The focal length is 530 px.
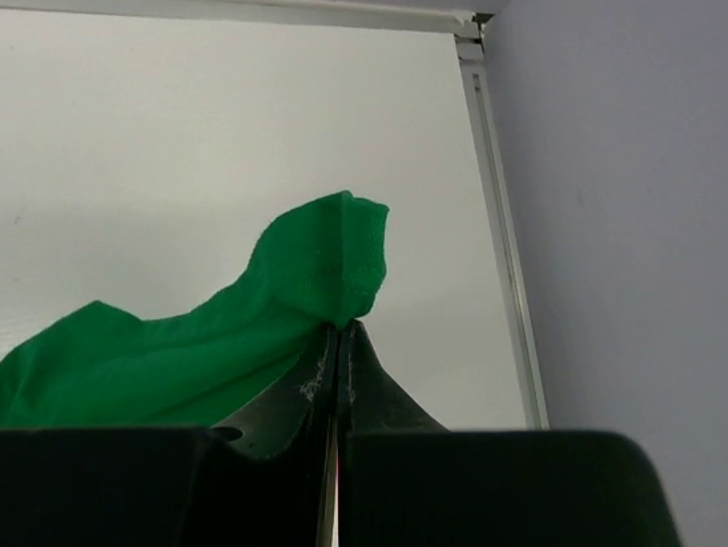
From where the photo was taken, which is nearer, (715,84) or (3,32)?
(715,84)

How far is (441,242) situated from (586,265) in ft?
0.496

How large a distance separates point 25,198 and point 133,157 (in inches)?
3.66

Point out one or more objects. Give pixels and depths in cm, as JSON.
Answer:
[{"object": "thin metal rail", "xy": [499, 206], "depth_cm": 61.3}]

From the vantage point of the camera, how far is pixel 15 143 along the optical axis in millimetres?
436

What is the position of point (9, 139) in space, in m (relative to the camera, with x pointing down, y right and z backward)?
(-0.113, -0.298, -0.435)

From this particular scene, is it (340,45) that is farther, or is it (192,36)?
(340,45)

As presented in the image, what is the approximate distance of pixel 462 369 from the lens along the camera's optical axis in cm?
54.1

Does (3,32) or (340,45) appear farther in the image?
(340,45)

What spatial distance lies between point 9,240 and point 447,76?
1.535ft

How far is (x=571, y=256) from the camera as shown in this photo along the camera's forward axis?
0.563 m

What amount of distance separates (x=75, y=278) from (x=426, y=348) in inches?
12.85

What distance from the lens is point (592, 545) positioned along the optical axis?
0.098 ft

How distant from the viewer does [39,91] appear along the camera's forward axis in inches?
17.70

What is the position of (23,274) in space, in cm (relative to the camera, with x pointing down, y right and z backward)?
(0.1, -27.7, -42.2)

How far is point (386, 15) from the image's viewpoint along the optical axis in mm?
587

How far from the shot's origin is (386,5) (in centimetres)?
58.8

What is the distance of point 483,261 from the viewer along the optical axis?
573 millimetres
